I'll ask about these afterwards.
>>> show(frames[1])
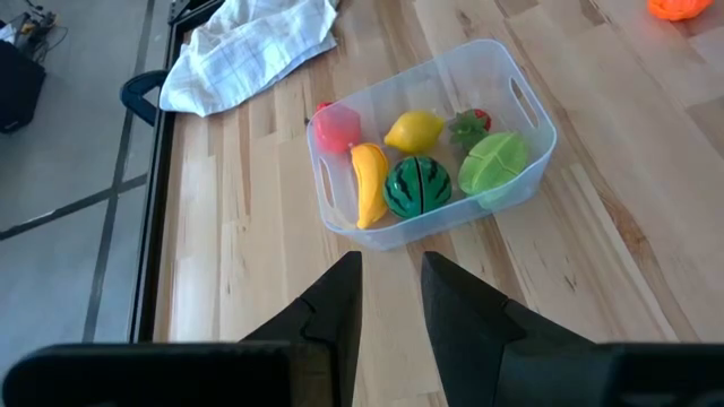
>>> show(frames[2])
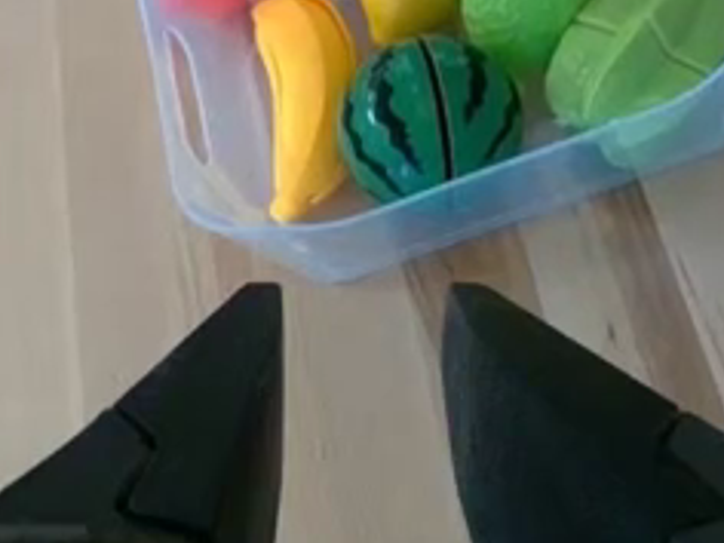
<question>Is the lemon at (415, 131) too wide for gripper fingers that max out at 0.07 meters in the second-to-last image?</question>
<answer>no</answer>
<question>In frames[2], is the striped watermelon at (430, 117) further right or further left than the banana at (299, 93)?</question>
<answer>right</answer>
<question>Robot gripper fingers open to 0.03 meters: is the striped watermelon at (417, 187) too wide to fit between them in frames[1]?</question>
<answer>yes</answer>
